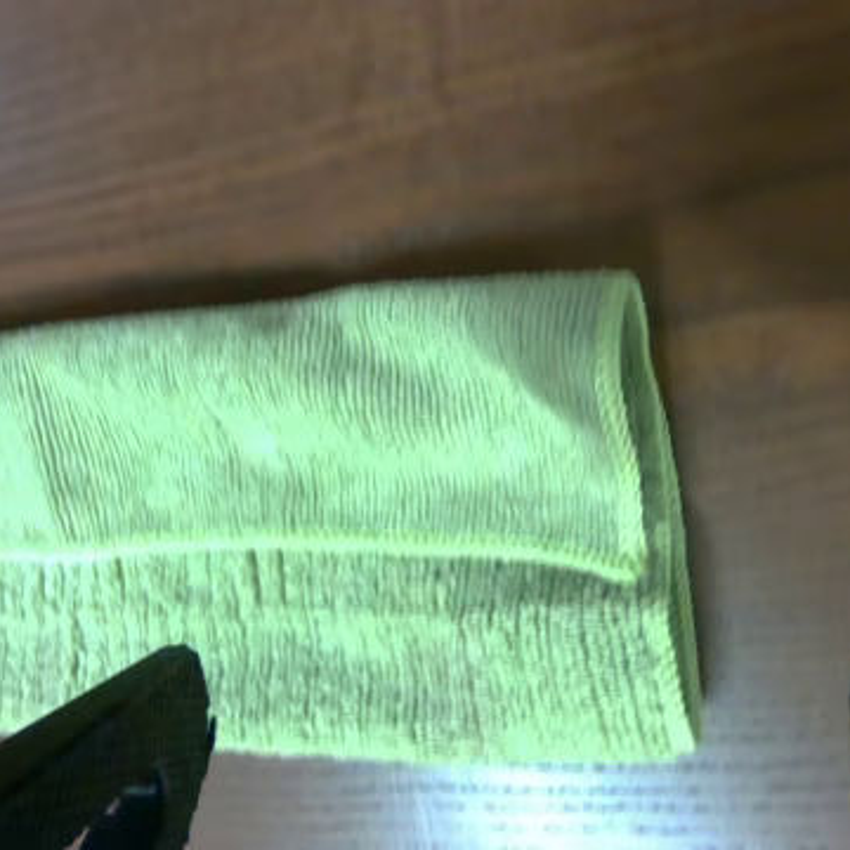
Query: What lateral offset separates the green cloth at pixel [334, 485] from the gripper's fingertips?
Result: Should be 0.045 meters left.
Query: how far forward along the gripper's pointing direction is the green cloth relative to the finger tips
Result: About 0.090 meters, forward only.
